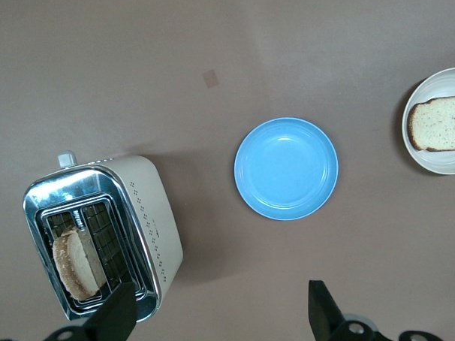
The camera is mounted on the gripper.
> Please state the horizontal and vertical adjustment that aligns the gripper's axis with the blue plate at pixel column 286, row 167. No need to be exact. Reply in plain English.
To line the gripper up with the blue plate at pixel column 286, row 167 in its own frame, it should move 9 cm right and 4 cm up.
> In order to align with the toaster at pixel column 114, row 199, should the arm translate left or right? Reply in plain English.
Relative to my fingers, the toaster at pixel column 114, row 199 is on my left.
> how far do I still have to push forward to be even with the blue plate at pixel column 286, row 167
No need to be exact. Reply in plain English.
The gripper's remaining advance to be level with the blue plate at pixel column 286, row 167 is 41 cm.
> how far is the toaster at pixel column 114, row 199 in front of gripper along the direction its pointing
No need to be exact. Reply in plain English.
The approach-axis offset between the TCP and the toaster at pixel column 114, row 199 is 24 cm.
